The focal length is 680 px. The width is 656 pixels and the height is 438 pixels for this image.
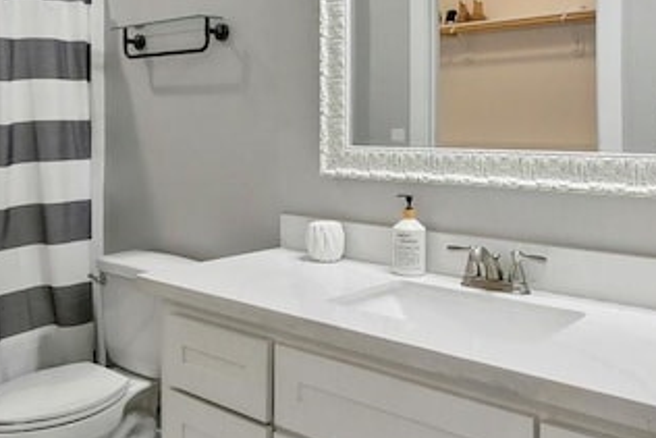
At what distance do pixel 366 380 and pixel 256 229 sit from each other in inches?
37.6

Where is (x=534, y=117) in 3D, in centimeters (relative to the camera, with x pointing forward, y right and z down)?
(156, 45, -23)

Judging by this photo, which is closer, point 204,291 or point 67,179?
point 204,291

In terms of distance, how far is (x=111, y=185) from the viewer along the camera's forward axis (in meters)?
2.55

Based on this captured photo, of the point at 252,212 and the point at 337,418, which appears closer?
the point at 337,418

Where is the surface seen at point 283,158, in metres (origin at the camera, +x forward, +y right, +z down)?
(2.02, -0.14, -0.18)

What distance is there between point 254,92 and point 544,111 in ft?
2.92

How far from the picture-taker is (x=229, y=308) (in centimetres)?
139

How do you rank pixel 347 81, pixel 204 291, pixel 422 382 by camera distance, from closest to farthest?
pixel 422 382 → pixel 204 291 → pixel 347 81

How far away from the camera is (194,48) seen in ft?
7.19

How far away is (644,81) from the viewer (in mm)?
1413

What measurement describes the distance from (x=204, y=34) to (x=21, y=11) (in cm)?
65

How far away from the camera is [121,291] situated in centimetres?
235

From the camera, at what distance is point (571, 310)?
1.40m

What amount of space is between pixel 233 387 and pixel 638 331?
762 mm

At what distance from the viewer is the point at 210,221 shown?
2227mm

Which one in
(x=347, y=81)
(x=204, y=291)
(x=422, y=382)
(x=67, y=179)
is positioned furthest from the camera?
(x=67, y=179)

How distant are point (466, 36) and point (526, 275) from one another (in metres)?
0.57

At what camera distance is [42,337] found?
232cm

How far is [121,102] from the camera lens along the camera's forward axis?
2473mm

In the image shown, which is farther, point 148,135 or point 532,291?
point 148,135

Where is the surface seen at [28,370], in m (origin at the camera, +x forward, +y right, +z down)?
(2.29, -1.03, 0.52)

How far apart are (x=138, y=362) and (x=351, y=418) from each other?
1283 millimetres
